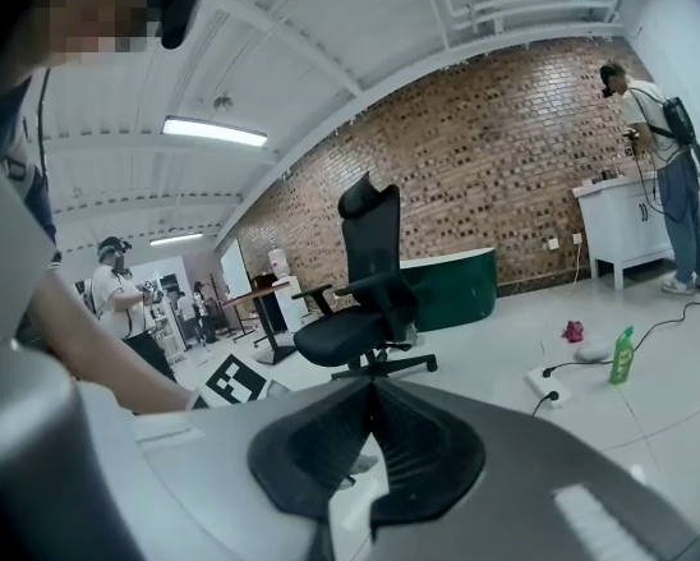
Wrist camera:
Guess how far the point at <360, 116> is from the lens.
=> The depth is 1.839 m.
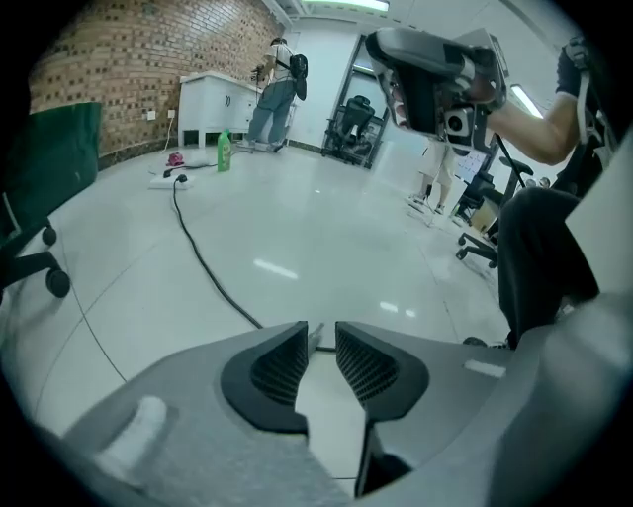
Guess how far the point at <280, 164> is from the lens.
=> The depth is 1.040 m.
